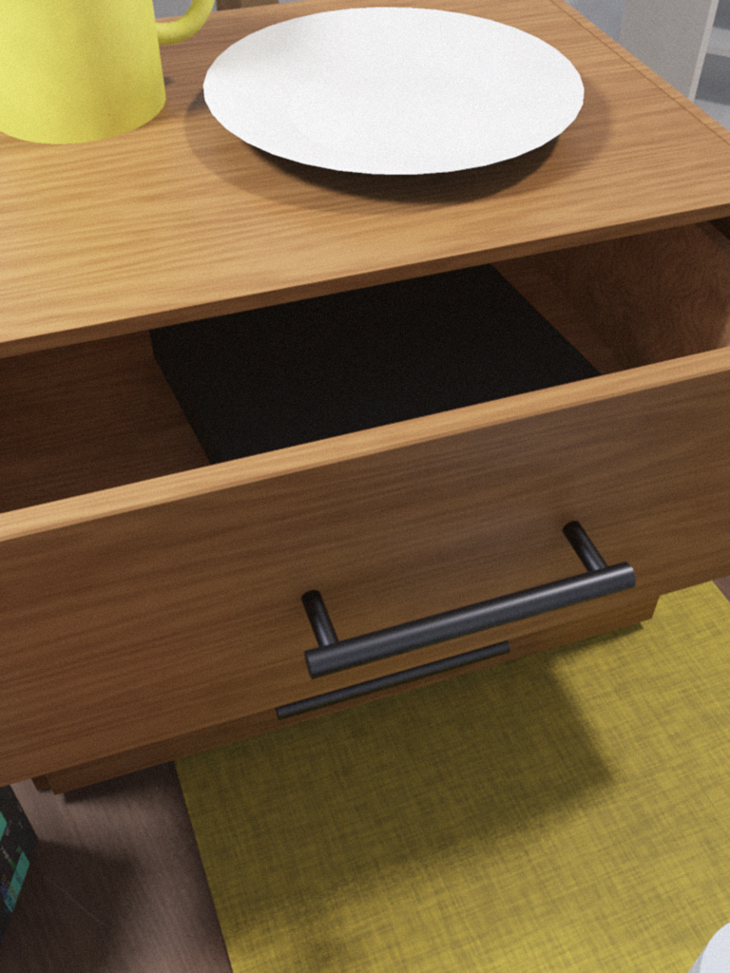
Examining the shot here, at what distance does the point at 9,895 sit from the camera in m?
0.526

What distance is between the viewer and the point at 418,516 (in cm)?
37.4

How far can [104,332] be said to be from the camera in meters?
0.380

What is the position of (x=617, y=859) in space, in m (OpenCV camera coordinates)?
(0.140, 0.207, 0.551)

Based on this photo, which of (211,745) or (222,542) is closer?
(222,542)

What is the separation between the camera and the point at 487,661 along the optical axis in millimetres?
623

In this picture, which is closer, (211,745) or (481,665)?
(211,745)

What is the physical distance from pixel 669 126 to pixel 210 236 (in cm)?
23.7

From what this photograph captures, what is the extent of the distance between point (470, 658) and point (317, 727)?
12.0cm

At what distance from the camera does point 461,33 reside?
21.01 inches

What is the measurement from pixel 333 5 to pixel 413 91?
0.436ft

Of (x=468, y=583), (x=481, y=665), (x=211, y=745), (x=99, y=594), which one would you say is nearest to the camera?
(x=99, y=594)

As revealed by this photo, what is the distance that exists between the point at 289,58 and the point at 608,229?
204mm

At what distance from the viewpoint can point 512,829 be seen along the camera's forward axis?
56.3cm

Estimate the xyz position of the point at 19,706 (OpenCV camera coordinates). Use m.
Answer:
(-0.130, 0.083, 0.374)

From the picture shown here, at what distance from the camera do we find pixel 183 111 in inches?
19.62

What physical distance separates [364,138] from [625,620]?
35.0 cm

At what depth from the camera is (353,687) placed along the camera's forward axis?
1.738ft

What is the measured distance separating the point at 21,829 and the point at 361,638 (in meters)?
0.279

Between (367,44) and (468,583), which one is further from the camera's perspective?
(367,44)

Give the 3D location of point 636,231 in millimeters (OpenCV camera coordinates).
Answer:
(118, -111, 433)

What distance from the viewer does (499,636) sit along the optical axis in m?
0.453

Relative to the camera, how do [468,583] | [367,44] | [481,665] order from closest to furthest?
[468,583] → [367,44] → [481,665]
